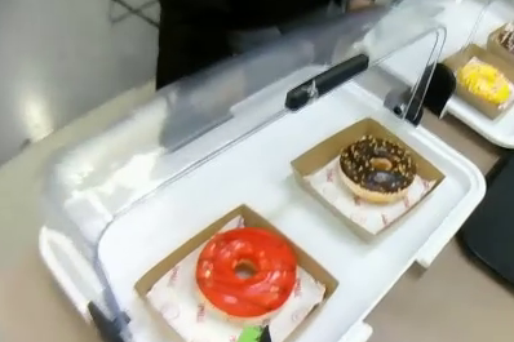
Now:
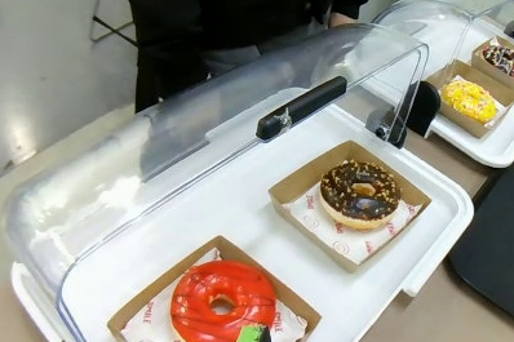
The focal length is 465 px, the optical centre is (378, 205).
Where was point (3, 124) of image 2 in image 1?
[19, 102]
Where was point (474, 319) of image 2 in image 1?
[484, 291]
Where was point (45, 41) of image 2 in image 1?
[63, 20]
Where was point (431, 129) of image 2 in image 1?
[447, 109]
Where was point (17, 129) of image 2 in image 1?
[34, 107]
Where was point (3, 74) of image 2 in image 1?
[20, 52]
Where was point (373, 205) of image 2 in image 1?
[390, 179]
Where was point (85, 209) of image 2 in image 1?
[120, 173]
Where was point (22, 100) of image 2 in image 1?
[40, 77]
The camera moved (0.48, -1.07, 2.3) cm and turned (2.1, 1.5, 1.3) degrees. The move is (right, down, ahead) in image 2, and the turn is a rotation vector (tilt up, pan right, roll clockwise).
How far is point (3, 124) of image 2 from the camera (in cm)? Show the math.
Match in image 1: (19, 102)
Lens distortion: too large to triangulate
Depth by eye ≈ 134.4 cm
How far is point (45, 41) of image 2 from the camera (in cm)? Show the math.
Match in image 1: (63, 20)
Lens distortion: too large to triangulate
Depth by eye ≈ 170.1 cm
